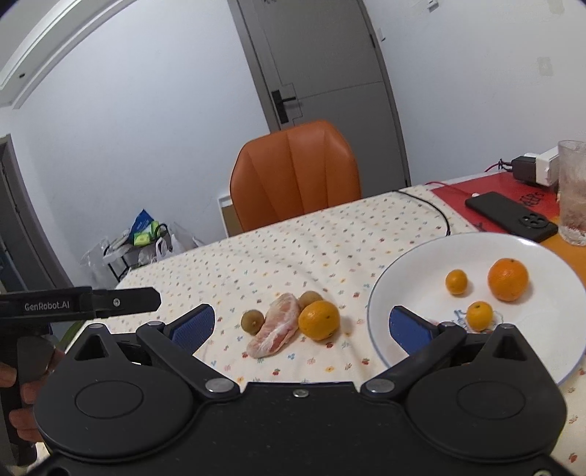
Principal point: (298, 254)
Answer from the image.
Question: Camera-frame coordinates of the peeled pomelo wedge (x right, y down, z forward), in cm?
Answer: -2.6, 9.0, 26.3

Question: What would the coordinates of the black phone be in the camera's reference frame (x right, y down, z forward), in cm?
Answer: 30.9, -3.7, 31.4

